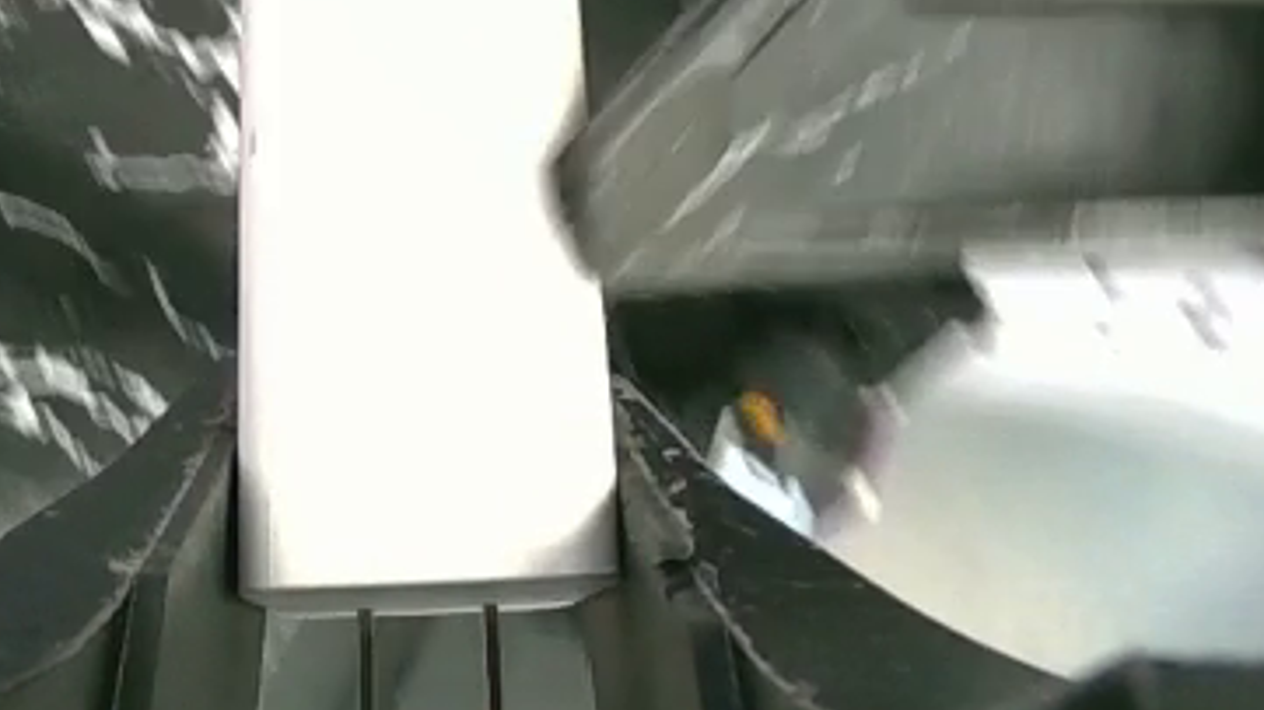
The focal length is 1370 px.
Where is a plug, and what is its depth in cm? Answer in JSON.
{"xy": [428, 470], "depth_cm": 10.8}
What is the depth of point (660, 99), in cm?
10.9
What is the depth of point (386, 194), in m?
0.12
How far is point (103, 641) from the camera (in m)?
0.08
